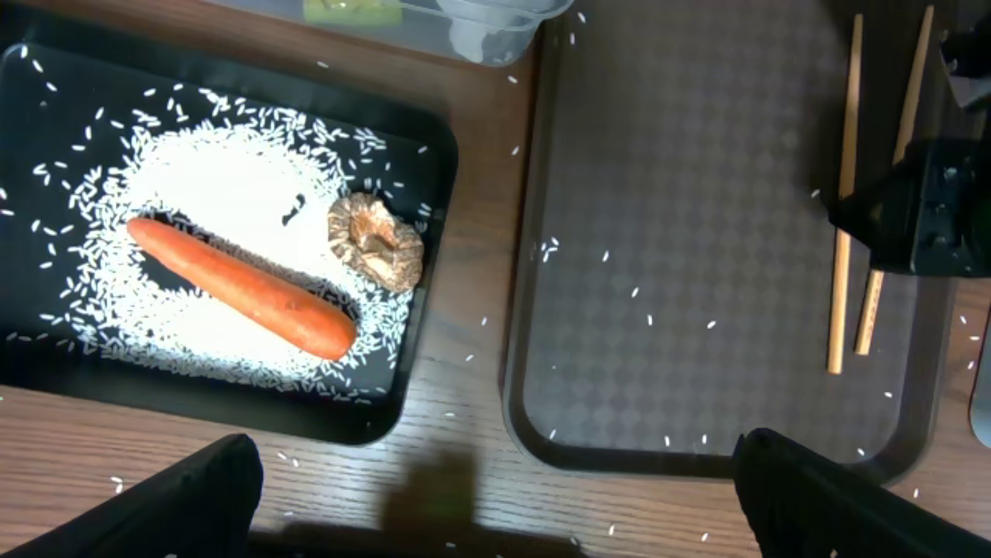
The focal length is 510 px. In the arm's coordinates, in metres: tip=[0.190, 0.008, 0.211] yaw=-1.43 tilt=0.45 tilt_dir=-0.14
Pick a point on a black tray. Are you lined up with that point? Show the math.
Black tray: pixel (109, 62)
Going straight down, the gripper lands at: (451, 323)
Error right in the image ≈ -0.194 m
Error up in the image ≈ 0.149 m
Image right, in the arm's axes = (cos(yaw), sin(yaw)) = (cos(-1.43), sin(-1.43)) = (0.140, -0.990)
Image up, in the arm's axes = (-sin(yaw), cos(yaw)) = (0.990, 0.140)
Move = error right × image right + error up × image up = -0.194 × (0.140, -0.990) + 0.149 × (0.990, 0.140) = (0.120, 0.213) m
Target = tip + move = (0.190, 0.008) + (0.120, 0.213) = (0.310, 0.221) m
Length of the move = √(0.120² + 0.213²) = 0.244 m
Lined up (within 0.02 m)? 0.244 ≥ 0.02, so no
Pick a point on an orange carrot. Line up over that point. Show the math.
Orange carrot: pixel (287, 310)
Going straight down, the gripper lands at: (451, 323)
Error right in the image ≈ -0.090 m
Error up in the image ≈ 0.011 m
Image right, in the arm's axes = (cos(yaw), sin(yaw)) = (cos(-1.43), sin(-1.43)) = (0.140, -0.990)
Image up, in the arm's axes = (-sin(yaw), cos(yaw)) = (0.990, 0.140)
Move = error right × image right + error up × image up = -0.090 × (0.140, -0.990) + 0.011 × (0.990, 0.140) = (-0.002, 0.091) m
Target = tip + move = (0.190, 0.008) + (-0.002, 0.091) = (0.188, 0.099) m
Length of the move = √((-0.002)² + 0.091²) = 0.091 m
Lined up before the move (within 0.02 m)? 0.091 ≥ 0.02, so no
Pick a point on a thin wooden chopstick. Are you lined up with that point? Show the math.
Thin wooden chopstick: pixel (872, 296)
Going straight down, the gripper lands at: (451, 323)
Error right in the image ≈ 0.288 m
Error up in the image ≈ 0.017 m
Image right, in the arm's axes = (cos(yaw), sin(yaw)) = (cos(-1.43), sin(-1.43)) = (0.140, -0.990)
Image up, in the arm's axes = (-sin(yaw), cos(yaw)) = (0.990, 0.140)
Move = error right × image right + error up × image up = 0.288 × (0.140, -0.990) + 0.017 × (0.990, 0.140) = (0.057, -0.283) m
Target = tip + move = (0.190, 0.008) + (0.057, -0.283) = (0.247, -0.275) m
Length of the move = √(0.057² + (-0.283)²) = 0.289 m
Lined up (within 0.02 m)? 0.289 ≥ 0.02, so no
